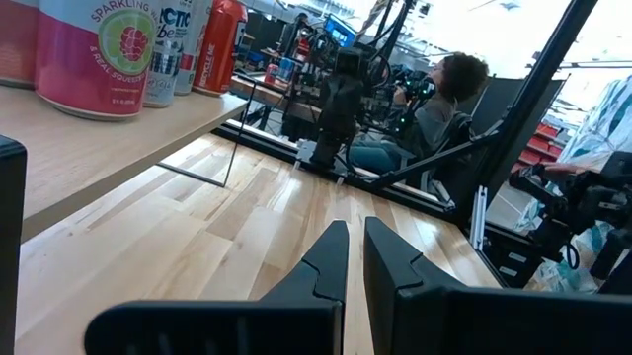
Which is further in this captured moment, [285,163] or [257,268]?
[285,163]

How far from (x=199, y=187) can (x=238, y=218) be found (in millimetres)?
93

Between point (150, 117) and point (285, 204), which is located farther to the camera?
point (285, 204)

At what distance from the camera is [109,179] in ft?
0.57

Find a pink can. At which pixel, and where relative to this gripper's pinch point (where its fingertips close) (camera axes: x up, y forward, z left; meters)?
[94, 54], offset (0.099, 0.091, 0.152)

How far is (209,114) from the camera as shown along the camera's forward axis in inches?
13.75

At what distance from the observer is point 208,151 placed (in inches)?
25.67

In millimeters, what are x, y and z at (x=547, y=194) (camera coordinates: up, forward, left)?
(-34, 734, -532)

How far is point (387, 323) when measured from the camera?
0.07m

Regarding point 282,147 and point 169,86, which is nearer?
point 169,86

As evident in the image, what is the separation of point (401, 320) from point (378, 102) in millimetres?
561

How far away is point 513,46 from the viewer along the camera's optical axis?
432.0 centimetres

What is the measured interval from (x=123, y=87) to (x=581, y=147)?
3062 millimetres

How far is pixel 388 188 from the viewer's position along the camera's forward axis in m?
0.80

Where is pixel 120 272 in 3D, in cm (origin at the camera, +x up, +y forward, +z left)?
(-8.8, 30.1, 18.7)

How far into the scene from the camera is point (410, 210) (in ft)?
2.51

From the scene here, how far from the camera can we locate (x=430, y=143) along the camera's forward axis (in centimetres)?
206.4

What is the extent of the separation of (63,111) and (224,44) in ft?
0.75
